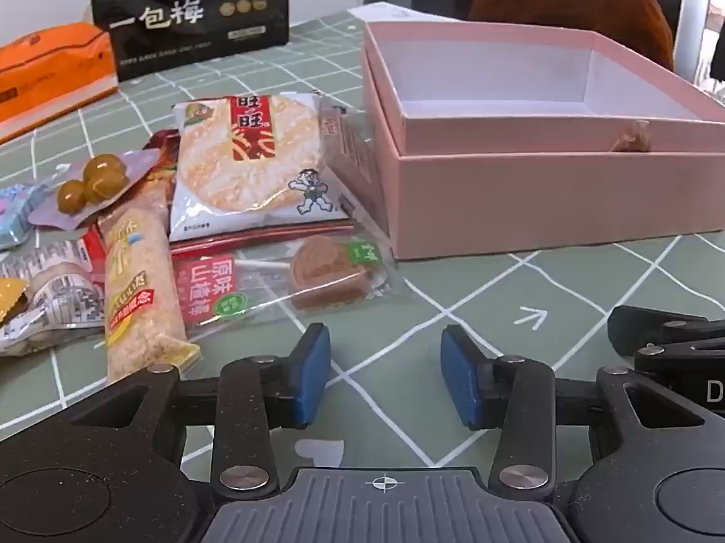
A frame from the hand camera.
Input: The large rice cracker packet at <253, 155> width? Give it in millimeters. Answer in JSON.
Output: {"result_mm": 75}
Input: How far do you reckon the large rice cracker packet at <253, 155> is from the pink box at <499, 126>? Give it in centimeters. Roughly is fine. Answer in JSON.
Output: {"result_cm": 12}
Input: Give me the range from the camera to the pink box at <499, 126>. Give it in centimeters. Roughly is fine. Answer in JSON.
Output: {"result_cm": 18}
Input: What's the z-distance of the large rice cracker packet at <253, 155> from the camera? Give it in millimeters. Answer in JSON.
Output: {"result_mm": 232}
